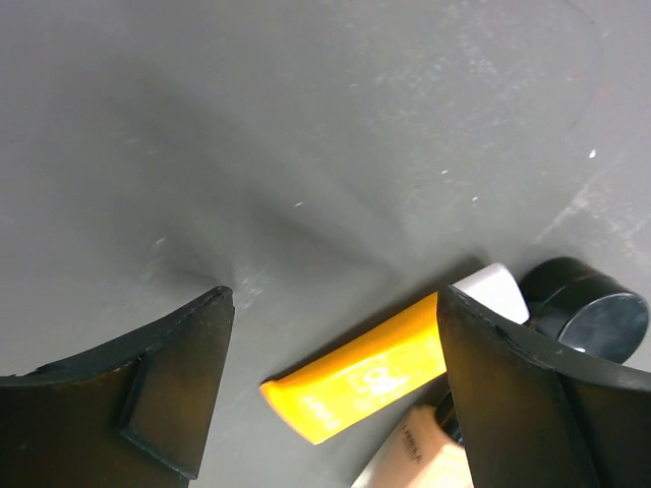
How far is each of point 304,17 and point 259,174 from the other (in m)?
0.052

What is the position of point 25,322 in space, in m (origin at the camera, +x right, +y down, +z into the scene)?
(-0.113, 0.029, 0.145)

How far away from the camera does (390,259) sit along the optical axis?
0.539ft

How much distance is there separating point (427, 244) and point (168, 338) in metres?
0.108

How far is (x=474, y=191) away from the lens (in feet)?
0.523

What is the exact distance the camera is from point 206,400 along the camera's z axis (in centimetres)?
11.9

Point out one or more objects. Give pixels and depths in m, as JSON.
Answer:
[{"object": "jar", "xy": [588, 310], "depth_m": 0.156}, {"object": "stick", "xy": [417, 455], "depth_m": 0.184}, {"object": "tube", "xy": [371, 375], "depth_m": 0.167}]

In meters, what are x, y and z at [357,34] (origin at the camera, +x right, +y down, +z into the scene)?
(0.009, -0.068, 0.128)

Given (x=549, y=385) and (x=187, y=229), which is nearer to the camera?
(x=549, y=385)

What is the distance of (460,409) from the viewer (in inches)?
4.73

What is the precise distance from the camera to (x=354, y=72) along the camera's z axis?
0.435 ft

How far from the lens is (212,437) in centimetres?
18.5

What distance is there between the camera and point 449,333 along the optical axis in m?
0.132

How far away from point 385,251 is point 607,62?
110 mm

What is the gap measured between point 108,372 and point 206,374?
0.165 ft

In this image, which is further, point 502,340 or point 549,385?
point 502,340

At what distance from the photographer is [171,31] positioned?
11.8cm
